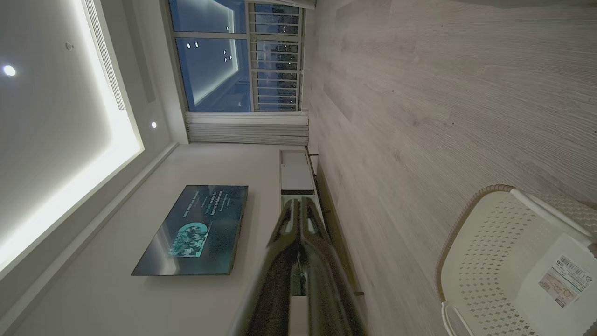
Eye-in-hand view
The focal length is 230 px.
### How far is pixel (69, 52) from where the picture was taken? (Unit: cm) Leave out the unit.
259.9

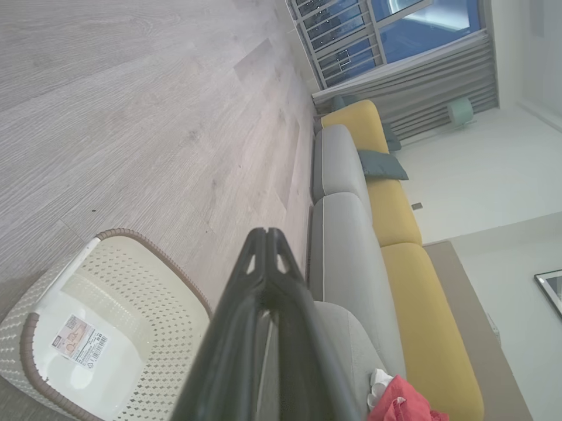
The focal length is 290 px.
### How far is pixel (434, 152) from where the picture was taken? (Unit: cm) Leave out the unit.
371.9

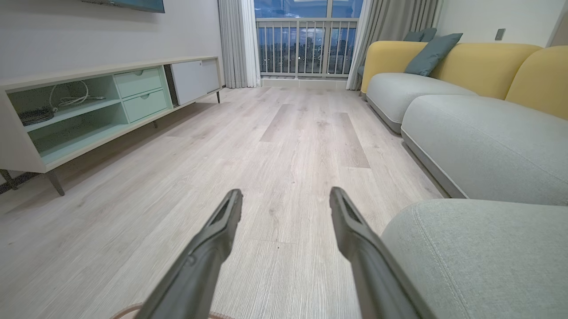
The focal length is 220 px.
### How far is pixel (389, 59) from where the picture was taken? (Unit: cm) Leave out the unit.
260.4

